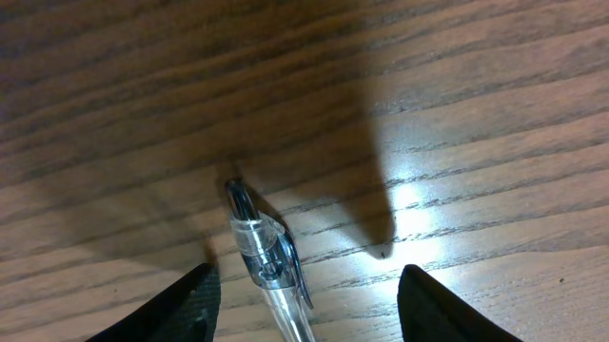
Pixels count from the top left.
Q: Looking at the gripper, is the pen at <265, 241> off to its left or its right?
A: Left, no doubt.
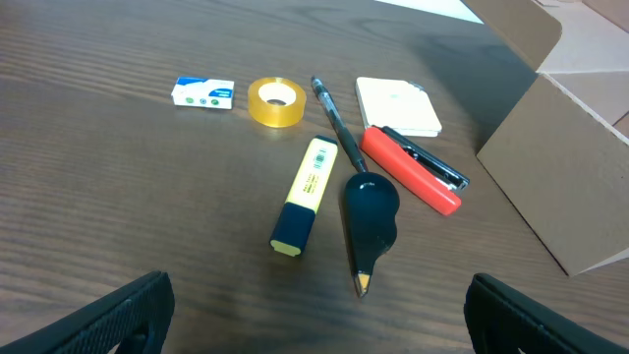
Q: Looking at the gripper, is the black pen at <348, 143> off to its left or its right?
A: Right, no doubt.
